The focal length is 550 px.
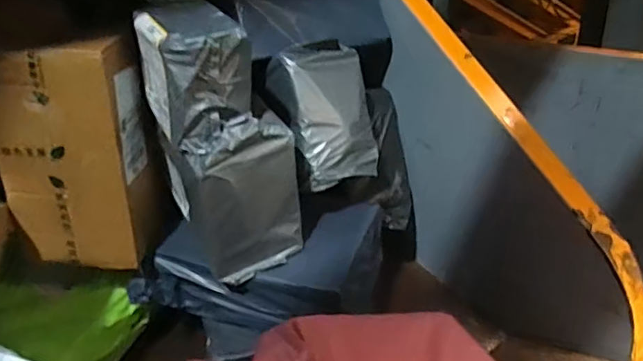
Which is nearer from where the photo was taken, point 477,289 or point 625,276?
point 625,276

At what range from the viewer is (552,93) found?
1.45 m

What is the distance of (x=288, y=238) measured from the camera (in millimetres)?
668

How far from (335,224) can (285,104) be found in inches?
6.73

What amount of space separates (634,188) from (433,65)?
0.86 metres

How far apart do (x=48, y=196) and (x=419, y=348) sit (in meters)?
0.44

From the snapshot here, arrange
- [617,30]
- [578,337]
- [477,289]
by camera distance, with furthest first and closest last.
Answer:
[617,30] → [477,289] → [578,337]

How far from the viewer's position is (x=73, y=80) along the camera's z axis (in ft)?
1.87

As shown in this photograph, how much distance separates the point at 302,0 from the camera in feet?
2.44

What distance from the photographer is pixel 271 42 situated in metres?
0.70

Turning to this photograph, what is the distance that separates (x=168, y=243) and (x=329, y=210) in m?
0.21

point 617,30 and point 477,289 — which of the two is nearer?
point 477,289

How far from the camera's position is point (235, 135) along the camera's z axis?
55.9 cm

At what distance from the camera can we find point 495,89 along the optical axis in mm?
683

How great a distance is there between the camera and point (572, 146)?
4.664 feet

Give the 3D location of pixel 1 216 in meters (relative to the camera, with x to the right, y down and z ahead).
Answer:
(-0.361, 0.040, 0.631)

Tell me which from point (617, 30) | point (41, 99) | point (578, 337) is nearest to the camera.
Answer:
point (41, 99)

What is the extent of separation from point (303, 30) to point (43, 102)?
329mm

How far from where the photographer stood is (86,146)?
0.60 meters

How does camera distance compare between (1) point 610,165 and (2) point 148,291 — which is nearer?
(2) point 148,291

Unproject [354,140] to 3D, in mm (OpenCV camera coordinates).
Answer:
(42, -52, 694)

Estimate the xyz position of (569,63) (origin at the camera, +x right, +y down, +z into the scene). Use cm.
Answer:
(64.5, -30.5, 139.7)

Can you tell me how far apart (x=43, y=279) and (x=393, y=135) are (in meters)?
0.54
